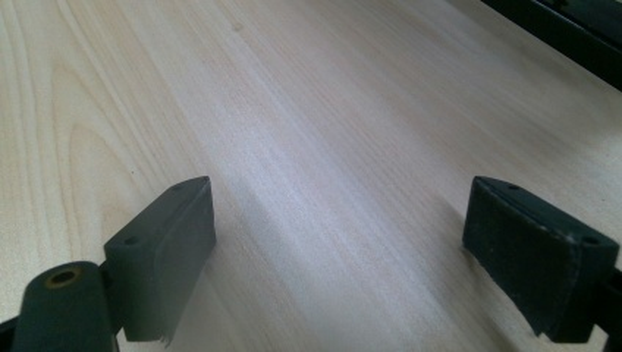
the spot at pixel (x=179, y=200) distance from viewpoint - 3 inches.
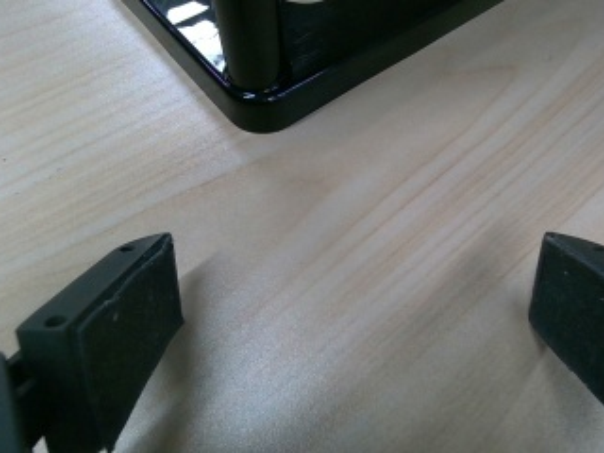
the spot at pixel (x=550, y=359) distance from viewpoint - 4 inches.
